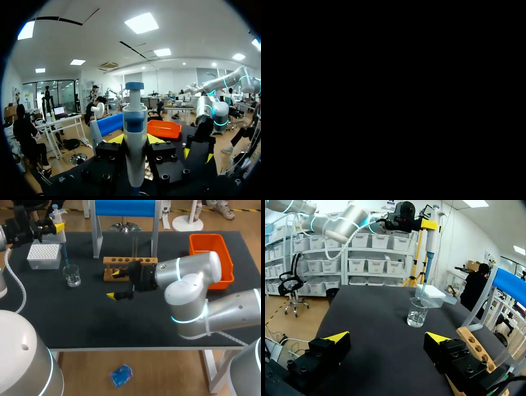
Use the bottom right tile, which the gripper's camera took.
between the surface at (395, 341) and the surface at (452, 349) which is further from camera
the surface at (395, 341)
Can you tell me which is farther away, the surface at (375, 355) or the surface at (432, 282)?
the surface at (432, 282)
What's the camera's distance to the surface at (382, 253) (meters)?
1.860 m
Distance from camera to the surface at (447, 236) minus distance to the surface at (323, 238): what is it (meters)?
0.935 m
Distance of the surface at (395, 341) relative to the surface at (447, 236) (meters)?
2.868 m
